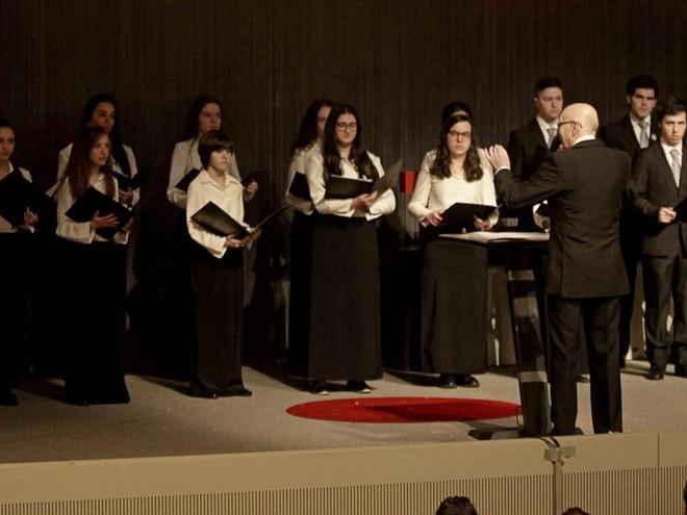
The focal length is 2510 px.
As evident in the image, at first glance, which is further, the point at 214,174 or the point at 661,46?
the point at 661,46

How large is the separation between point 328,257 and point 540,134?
1576mm

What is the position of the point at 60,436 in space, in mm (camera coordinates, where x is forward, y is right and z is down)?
(10058, -1131, 717)

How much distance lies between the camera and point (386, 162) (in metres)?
15.0

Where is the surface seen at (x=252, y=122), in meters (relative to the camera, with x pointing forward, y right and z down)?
(14.63, -0.53, -0.79)

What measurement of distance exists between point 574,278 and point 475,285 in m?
3.40

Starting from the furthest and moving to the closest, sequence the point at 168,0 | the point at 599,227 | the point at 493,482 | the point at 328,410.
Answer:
1. the point at 168,0
2. the point at 328,410
3. the point at 599,227
4. the point at 493,482

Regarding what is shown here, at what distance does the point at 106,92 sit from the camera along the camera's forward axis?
14015 mm

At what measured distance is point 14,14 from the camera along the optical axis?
45.1 ft

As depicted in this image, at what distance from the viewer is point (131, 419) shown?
10.9 meters

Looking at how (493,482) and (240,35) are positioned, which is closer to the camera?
(493,482)

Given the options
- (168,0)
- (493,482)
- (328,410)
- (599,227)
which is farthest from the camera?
(168,0)

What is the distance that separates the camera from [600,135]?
13696 mm

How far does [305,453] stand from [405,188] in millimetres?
6176

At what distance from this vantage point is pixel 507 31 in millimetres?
15351

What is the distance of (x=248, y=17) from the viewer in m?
14.5

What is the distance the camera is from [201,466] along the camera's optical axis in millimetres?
6180

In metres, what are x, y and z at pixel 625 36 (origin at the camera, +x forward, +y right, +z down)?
(15.73, 1.76, -1.38)

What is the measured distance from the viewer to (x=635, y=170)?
509 inches

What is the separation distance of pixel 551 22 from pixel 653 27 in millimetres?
755

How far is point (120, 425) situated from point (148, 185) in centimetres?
331

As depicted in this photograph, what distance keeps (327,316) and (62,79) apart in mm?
2540
